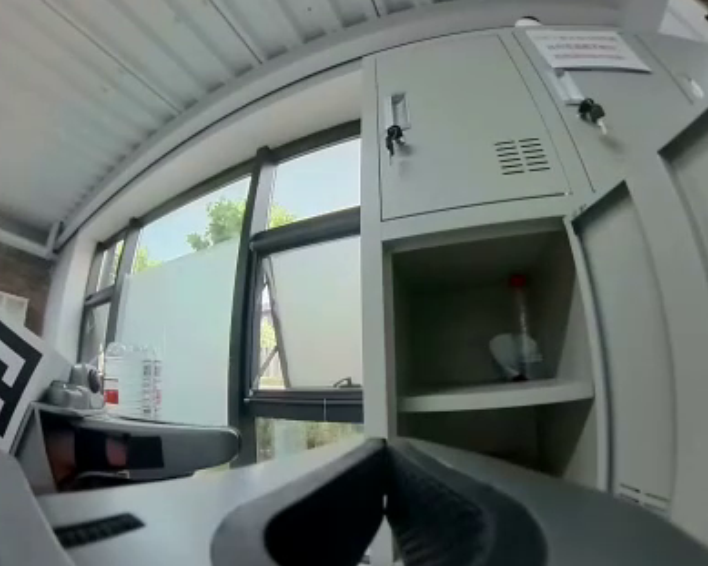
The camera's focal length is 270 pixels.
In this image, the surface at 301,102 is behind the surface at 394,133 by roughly three feet.
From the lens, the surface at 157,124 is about six feet away.
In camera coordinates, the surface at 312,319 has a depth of four feet.
